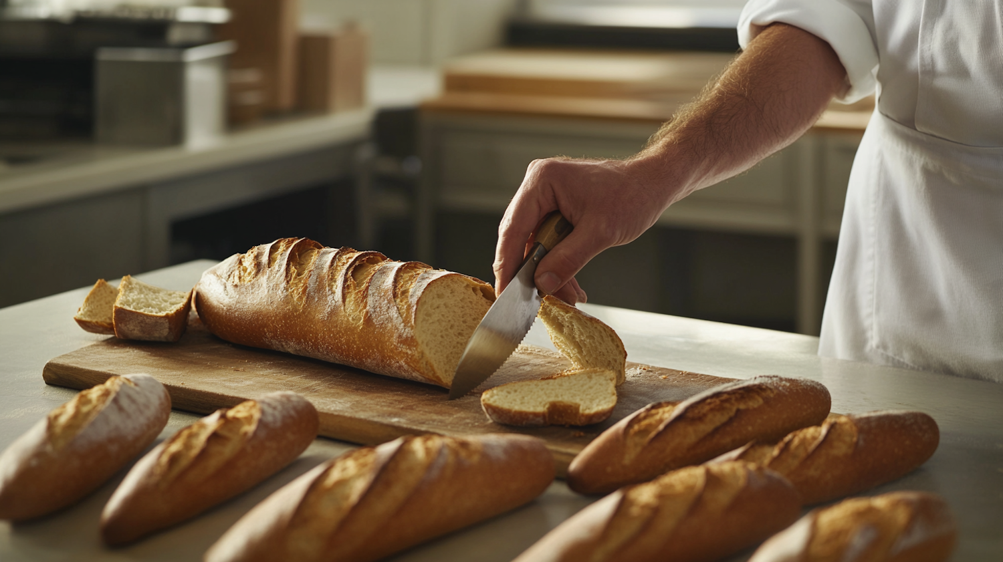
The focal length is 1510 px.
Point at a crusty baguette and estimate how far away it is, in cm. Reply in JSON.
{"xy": [345, 309], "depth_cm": 131.9}
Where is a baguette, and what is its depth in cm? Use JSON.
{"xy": [388, 498], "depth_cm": 99.3}
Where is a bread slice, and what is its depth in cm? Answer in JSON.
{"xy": [553, 399], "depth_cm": 119.2}
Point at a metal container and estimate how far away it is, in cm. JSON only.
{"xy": [162, 94], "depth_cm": 231.9}
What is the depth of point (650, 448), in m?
1.08
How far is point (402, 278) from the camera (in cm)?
133.1
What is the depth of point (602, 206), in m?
1.31
